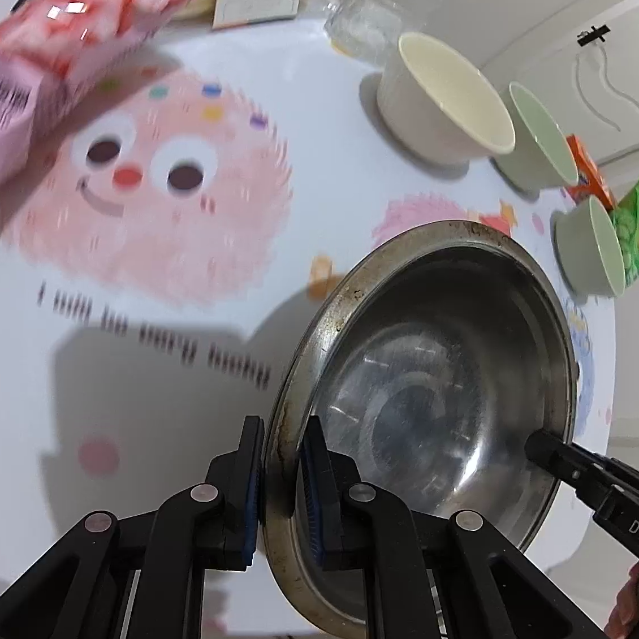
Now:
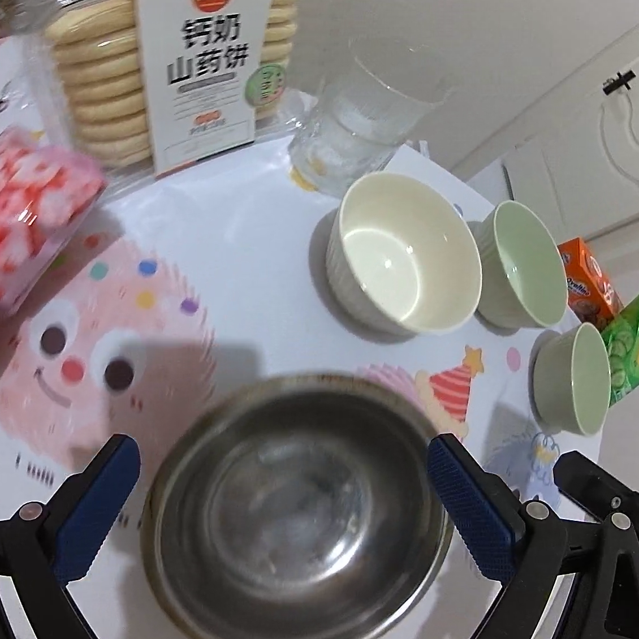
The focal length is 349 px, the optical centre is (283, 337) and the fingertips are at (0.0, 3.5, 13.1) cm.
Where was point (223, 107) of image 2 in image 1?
out of view
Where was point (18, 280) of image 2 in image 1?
[93, 58]
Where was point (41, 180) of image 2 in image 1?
out of view
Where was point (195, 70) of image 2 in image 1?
out of view
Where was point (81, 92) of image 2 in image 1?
out of view
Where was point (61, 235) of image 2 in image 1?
[147, 27]
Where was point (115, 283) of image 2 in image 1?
[178, 100]
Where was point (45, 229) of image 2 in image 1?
[137, 12]
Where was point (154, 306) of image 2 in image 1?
[221, 119]
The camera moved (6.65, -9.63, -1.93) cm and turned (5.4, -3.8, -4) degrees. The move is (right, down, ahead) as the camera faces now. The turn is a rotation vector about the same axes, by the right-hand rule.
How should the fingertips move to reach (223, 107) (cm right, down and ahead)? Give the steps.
Match in image 1: out of view, so can't triangulate
Depth ~ 20.0 cm
Right of the camera ~ -4.2 cm
Down from the camera ~ -15.9 cm
From the fingertips = (right, down, depth) - fingertips = (-4.2, -15.9, 20.0) - (0.0, 3.5, 13.1) = (-4.2, -19.4, 6.9) cm
Would the fingertips close on that exact spot? no
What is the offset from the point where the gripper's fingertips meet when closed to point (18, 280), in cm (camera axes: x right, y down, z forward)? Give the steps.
Match in image 1: (93, 58)
Lens distortion: too large to triangulate
Depth ~ 14.2 cm
Right of the camera ~ -13.9 cm
Down from the camera ~ -3.0 cm
From the fingertips = (right, down, depth) - fingertips = (-13.9, -3.0, 14.2) - (0.0, 3.5, 13.1) = (-13.9, -6.5, 1.1) cm
Would the fingertips close on that exact spot? no
